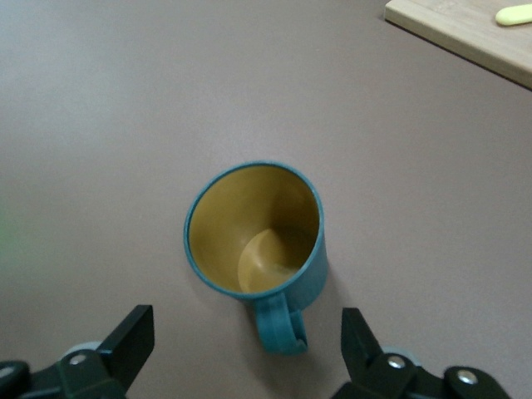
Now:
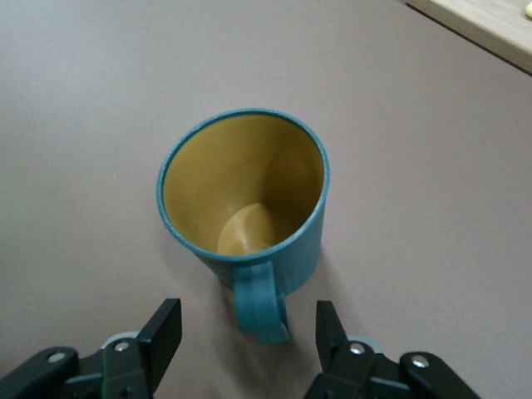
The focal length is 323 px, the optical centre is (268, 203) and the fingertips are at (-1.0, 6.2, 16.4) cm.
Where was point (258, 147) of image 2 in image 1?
[263, 188]
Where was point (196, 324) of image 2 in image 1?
[228, 342]
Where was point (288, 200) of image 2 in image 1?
[294, 224]
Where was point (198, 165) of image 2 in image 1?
[214, 212]
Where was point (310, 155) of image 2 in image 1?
[306, 192]
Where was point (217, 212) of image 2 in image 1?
[234, 246]
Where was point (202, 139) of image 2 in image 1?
[215, 191]
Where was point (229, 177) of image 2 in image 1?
[240, 214]
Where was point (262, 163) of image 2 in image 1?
[267, 198]
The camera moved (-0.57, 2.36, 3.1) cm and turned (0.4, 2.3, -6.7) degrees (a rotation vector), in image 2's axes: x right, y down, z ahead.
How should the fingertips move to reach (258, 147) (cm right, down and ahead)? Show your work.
In image 1: (263, 188)
Lens distortion: small
Without the rotation = (263, 188) rotated by (-0.4, -2.3, 6.7) degrees = (252, 189)
Parallax in y = 189 - 147 = 42 px
Pixels from centre = 189 - 203 = -14 px
Depth = (focal length · move down - pixels from centre · move ahead) / parallax = (323 · 2.36 - (-14) · 3.1) / 42 = (762.28 - (-43.4)) / 42 = 805.68 / 42 = 19.2 cm
Right of the camera = (x - centre x) · depth / focal length = (258 - 268) · 19.2 / 323 = -0.6 cm
Down from the camera = (y - centre y) · depth / focal length = (147 - 203) · 19.2 / 323 = -3.3 cm
Offset = (right, down, depth) - fingertips = (-0.6, -3.3, 19.2) - (-1.0, 6.2, 16.4) = (0.4, -9.5, 2.8) cm
Is that point where the fingertips would close? no
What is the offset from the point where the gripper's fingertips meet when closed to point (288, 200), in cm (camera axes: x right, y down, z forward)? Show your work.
In image 1: (294, 224)
Lens distortion: small
Without the rotation = (294, 224) rotated by (-0.4, -2.3, 6.7) degrees = (278, 228)
Parallax in y = 228 - 200 = 28 px
Pixels from centre = 228 - 203 = 25 px
Depth = (focal length · move down - pixels from centre · move ahead) / parallax = (323 · 2.36 - 25 · 3.1) / 28 = (762.28 - 77.5) / 28 = 684.78 / 28 = 24.5 cm
Right of the camera = (x - centre x) · depth / focal length = (288 - 268) · 24.5 / 323 = 1.5 cm
Down from the camera = (y - centre y) · depth / focal length = (200 - 203) · 24.5 / 323 = -0.2 cm
Offset = (right, down, depth) - fingertips = (1.5, -0.2, 24.5) - (-1.0, 6.2, 16.4) = (2.5, -6.4, 8.1) cm
Is that point where the fingertips would close? no
